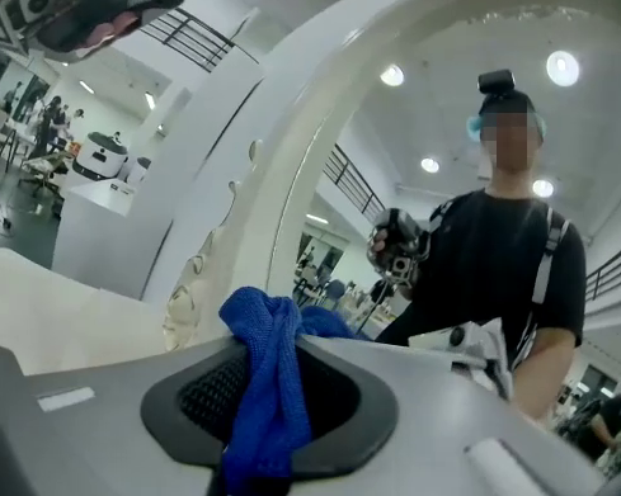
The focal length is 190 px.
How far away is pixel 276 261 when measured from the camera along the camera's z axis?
17.2cm

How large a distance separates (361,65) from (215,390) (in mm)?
345

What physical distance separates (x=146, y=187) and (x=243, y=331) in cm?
107.7

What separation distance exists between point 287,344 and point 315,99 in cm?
24.4

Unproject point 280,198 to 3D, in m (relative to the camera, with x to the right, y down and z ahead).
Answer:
(-0.029, -0.048, 0.180)

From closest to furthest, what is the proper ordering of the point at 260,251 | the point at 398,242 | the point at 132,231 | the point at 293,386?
the point at 293,386 → the point at 260,251 → the point at 398,242 → the point at 132,231

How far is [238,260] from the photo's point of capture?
0.149 meters

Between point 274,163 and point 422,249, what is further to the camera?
point 422,249

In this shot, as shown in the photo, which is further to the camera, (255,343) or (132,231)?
(132,231)

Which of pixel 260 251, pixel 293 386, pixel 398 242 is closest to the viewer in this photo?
pixel 293 386

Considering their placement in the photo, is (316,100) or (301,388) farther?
(316,100)

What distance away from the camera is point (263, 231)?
16.8cm

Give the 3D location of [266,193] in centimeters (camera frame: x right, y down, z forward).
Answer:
(-4.1, -5.1, 17.2)

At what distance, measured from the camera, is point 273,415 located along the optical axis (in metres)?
0.077

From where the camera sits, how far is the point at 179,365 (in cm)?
5.9

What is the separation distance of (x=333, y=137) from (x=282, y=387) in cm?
24.7

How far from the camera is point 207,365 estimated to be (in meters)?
0.064

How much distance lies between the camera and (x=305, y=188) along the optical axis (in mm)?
199

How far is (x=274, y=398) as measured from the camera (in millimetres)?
81

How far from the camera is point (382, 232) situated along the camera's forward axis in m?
0.268

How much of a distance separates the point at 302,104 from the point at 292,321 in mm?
226

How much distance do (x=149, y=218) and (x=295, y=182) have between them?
1010mm

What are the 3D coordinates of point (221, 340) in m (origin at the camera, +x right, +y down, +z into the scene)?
(-0.044, 0.049, 0.088)
